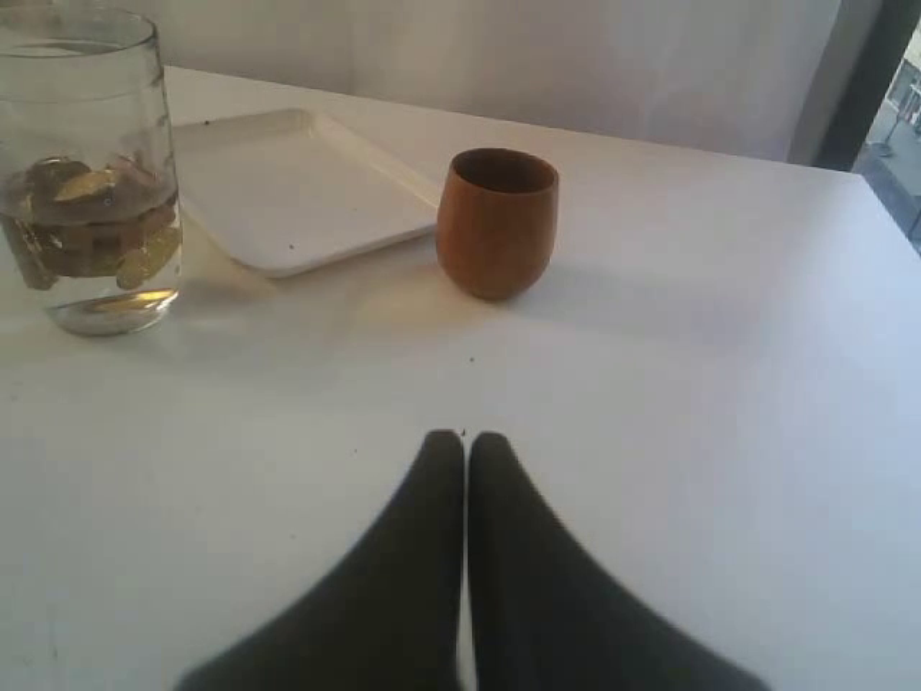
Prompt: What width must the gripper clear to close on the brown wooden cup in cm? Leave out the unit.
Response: 7.1

